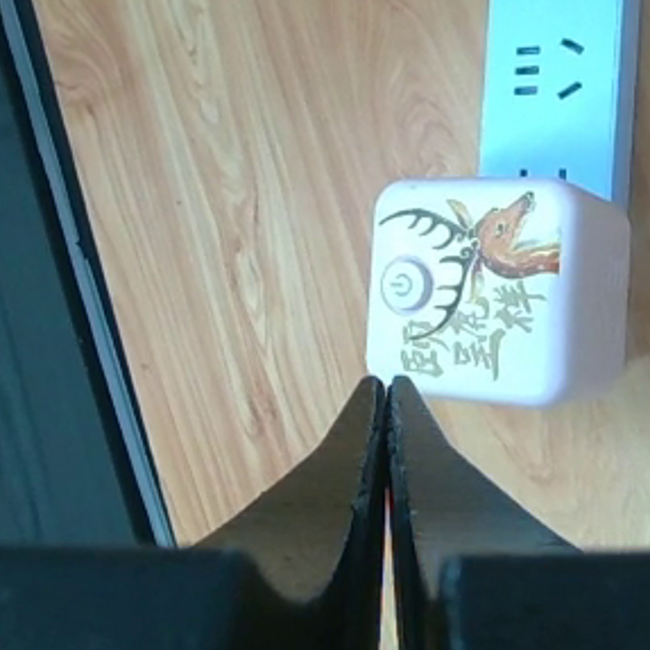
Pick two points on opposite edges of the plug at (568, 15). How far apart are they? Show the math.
Real span ~ 4.6 cm
Opposite edges: (490, 10), (639, 20)
Span in the image = sqrt((639 - 490)**2 + (20 - 10)**2) = 149 px
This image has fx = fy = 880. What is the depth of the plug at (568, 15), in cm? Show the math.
Distance = focal length * real span / span in the image = 880 * 4.6 / 149 = 27.2 cm
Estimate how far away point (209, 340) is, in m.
0.365
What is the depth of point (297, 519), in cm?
8.7
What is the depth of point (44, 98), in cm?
42.2
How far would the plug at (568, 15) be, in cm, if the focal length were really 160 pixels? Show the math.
Distance = focal length * real span / span in the image = 160 * 4.6 / 149 = 4.9 cm
